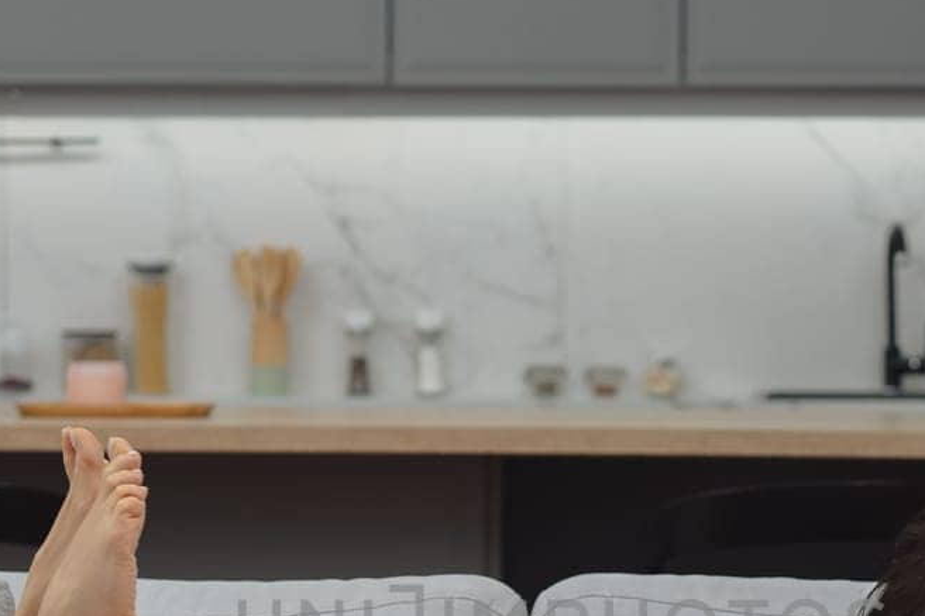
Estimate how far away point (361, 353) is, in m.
5.27
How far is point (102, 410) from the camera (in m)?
3.58
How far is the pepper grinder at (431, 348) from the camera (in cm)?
527.3
